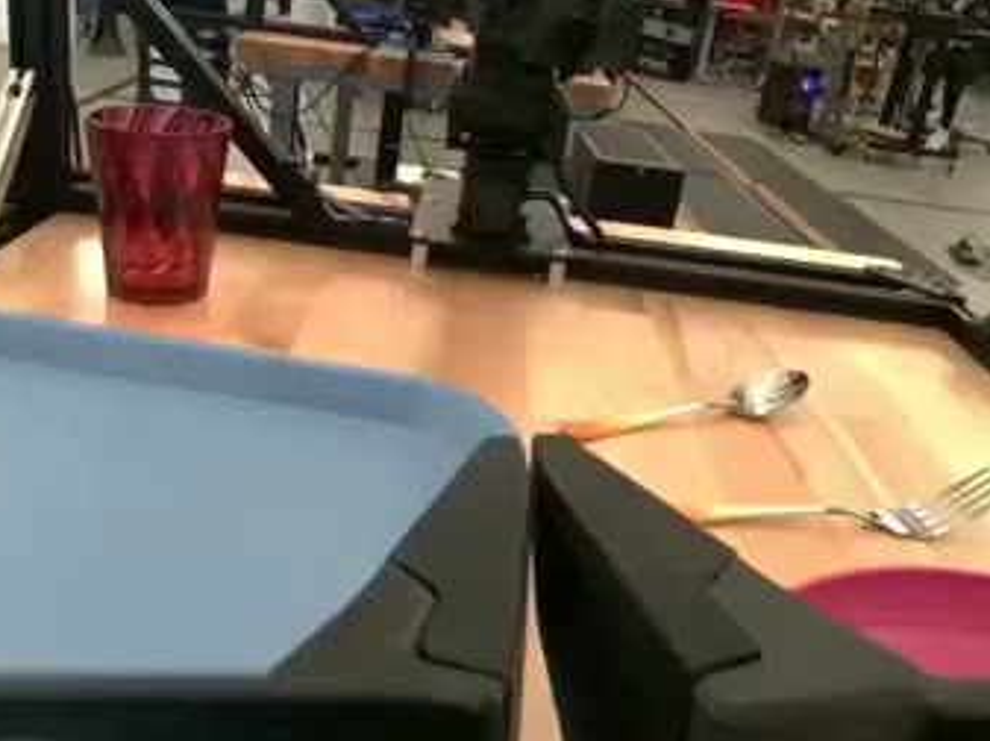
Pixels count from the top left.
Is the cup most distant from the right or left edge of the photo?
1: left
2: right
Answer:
2
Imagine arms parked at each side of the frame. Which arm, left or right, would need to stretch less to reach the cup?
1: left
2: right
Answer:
1
